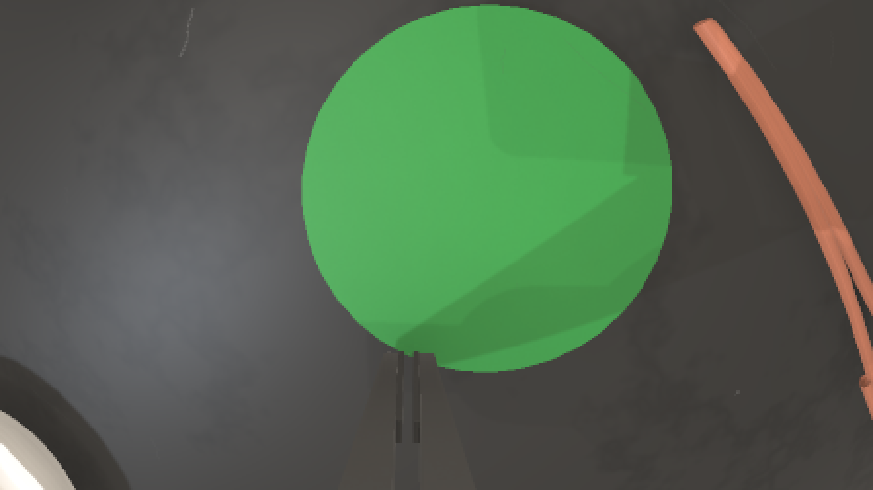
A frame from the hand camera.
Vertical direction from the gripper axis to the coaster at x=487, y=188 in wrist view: up
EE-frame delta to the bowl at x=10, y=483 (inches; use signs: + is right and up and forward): [-8.1, -4.1, 0.3]
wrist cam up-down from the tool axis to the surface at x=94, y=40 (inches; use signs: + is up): 3.4
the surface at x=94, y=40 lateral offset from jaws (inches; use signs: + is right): -3.4
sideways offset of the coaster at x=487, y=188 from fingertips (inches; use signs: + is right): 0.7
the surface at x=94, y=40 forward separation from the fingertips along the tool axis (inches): 0.5
